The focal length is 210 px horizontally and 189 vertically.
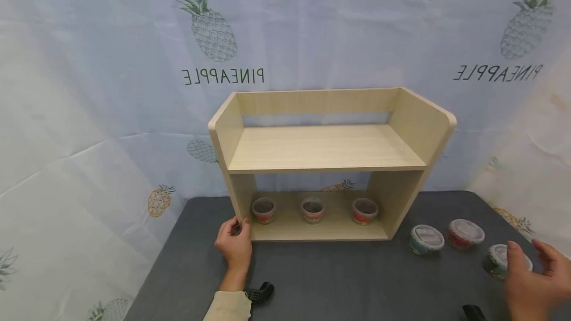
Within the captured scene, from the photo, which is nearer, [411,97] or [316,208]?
[411,97]

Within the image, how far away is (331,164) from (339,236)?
12.13 inches

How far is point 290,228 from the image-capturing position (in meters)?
0.604

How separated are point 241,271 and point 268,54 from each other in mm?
526

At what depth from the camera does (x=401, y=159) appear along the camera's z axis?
0.395m

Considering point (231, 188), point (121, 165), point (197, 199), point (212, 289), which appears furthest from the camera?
point (197, 199)

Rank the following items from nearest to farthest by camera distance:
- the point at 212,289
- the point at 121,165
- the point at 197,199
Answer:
1. the point at 212,289
2. the point at 121,165
3. the point at 197,199

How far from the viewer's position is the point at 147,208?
66.0 cm

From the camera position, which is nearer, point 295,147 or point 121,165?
point 295,147

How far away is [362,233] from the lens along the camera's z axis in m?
0.581

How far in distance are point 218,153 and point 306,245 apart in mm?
393

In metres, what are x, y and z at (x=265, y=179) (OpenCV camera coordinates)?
(-0.070, 0.072, 0.692)

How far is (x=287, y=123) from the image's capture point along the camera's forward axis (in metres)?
0.550

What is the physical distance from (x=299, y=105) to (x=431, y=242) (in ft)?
1.617

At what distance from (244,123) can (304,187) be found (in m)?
0.331

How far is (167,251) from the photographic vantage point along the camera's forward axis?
1.827 ft

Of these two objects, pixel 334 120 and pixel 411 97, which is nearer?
pixel 411 97

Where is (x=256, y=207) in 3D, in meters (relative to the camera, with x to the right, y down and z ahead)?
(-0.083, 0.150, 0.588)

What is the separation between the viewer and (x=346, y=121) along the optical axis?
54.3cm

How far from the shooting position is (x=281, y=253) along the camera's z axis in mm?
554

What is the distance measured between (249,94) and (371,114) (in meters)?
0.309

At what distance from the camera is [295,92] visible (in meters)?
0.489

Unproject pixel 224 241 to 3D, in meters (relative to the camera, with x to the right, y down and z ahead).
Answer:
(-0.139, 0.205, 0.464)
